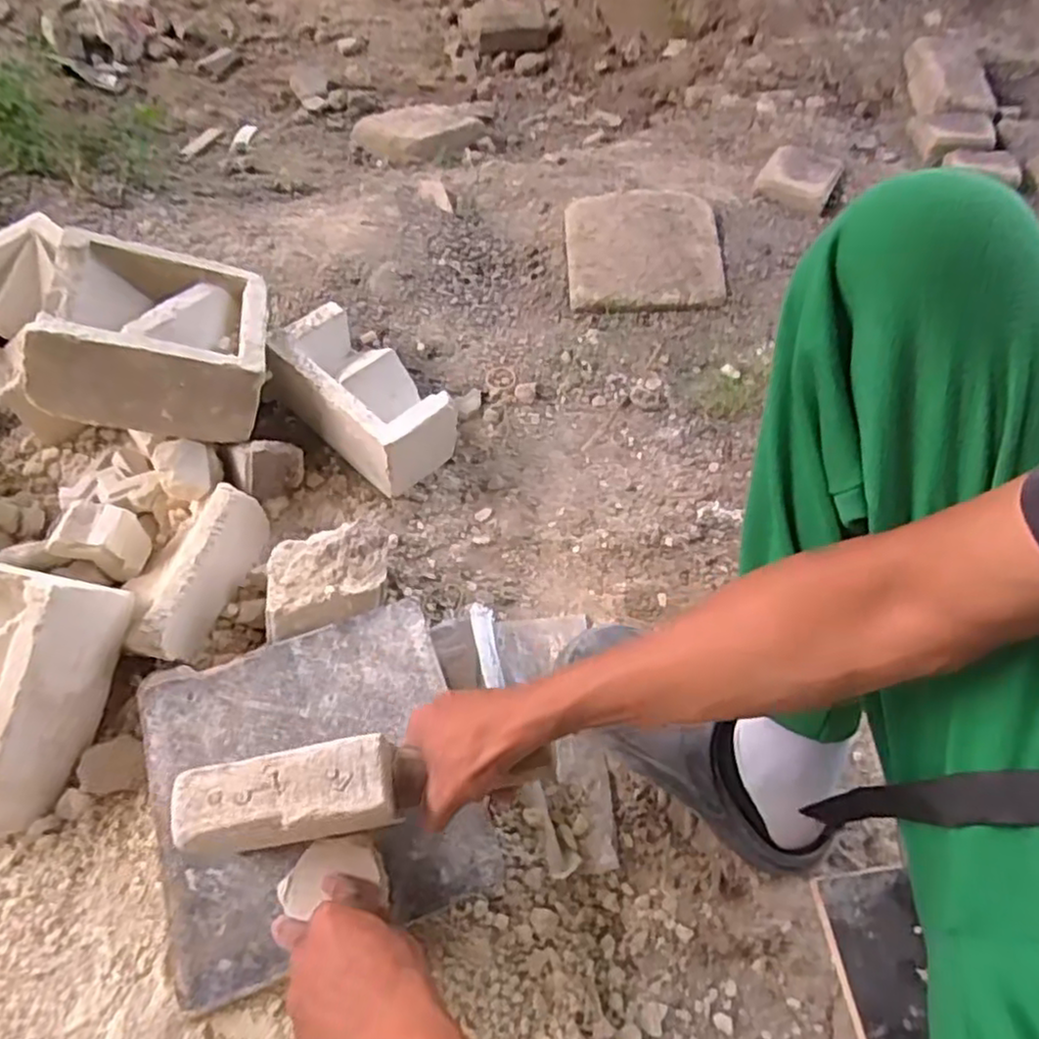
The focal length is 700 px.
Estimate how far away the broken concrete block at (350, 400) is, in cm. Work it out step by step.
Edge pixels: (275, 329), (436, 470)
Real size ≈ 24.0 cm
Size in pixels = √((436 - 275)² + (470 - 329)²) = 214 px
Depth = focal length × real size / size in pixels = 700 × 24.0 / 214 = 78.5 cm
